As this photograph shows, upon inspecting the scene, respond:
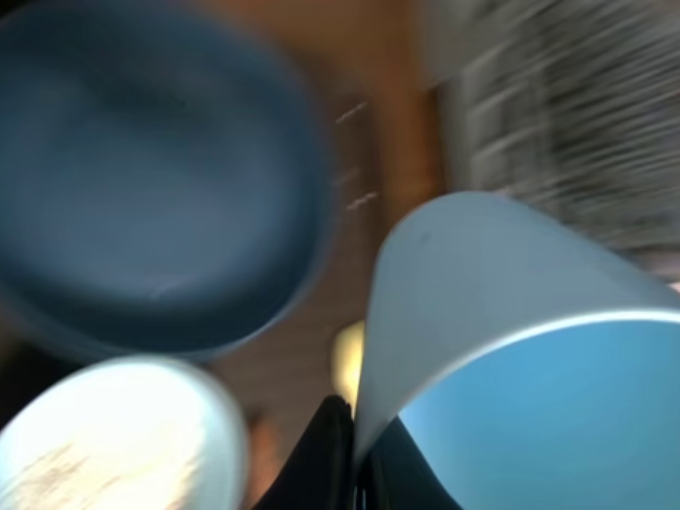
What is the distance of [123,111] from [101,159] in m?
0.033

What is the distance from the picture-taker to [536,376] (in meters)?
0.111

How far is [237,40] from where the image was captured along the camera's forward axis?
0.284 metres

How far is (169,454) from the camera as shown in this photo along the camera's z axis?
0.272 metres

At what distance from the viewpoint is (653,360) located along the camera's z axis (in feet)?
0.288

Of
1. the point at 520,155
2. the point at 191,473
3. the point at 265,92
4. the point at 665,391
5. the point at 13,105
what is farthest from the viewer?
the point at 520,155

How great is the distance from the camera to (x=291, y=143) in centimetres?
30.7

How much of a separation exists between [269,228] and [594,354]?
0.778 feet

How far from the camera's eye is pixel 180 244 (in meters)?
0.290

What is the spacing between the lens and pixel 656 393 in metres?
0.088

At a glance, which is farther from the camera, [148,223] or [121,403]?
[148,223]

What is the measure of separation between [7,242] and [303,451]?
0.229 meters

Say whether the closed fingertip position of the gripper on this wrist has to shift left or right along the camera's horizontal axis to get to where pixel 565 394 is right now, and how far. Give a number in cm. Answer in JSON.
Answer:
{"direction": "right", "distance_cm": 5.1}

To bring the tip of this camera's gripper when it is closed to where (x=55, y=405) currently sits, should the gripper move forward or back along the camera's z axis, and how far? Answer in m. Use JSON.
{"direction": "forward", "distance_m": 0.140}

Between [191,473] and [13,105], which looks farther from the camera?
[191,473]

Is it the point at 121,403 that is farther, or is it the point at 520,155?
the point at 520,155

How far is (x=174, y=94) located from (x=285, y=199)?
0.312 ft

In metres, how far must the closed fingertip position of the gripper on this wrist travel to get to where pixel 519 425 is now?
0.045

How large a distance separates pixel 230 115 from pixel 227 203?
5.8 centimetres

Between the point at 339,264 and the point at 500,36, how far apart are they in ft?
0.733

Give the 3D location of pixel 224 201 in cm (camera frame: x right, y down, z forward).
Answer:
(-7.7, -3.5, 30.9)

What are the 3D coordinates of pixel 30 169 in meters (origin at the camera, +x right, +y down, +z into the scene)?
(-0.165, -0.046, 0.247)

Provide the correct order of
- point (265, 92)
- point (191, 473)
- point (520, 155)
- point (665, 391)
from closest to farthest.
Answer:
point (665, 391) → point (191, 473) → point (265, 92) → point (520, 155)

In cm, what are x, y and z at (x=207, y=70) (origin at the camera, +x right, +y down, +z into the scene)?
(-8.3, -11.7, 29.2)

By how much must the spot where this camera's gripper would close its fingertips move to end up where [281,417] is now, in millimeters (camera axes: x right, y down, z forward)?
(-42, 80, 229)

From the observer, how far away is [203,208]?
301 millimetres

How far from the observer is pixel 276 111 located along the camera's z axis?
0.302m
